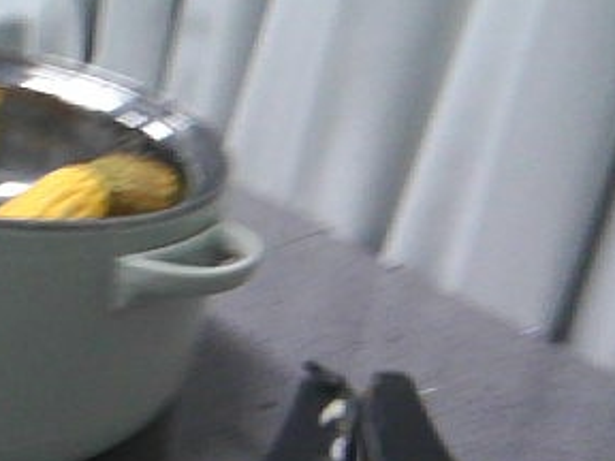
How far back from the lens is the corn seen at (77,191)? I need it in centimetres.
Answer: Looking through the camera, the corn seen at (77,191) is about 54.6 cm away.
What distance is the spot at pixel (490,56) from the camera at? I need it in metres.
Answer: The distance between the lens and the spot at pixel (490,56) is 0.740 m.
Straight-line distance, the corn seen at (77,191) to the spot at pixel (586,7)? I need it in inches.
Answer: The real-world distance between the corn seen at (77,191) and the spot at pixel (586,7) is approximately 14.0 in.
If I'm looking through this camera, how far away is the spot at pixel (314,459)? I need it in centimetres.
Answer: In this image, the depth of the spot at pixel (314,459) is roughly 9.1 cm.
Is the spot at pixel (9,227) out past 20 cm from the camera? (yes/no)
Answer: yes
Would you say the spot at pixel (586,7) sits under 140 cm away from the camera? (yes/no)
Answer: yes
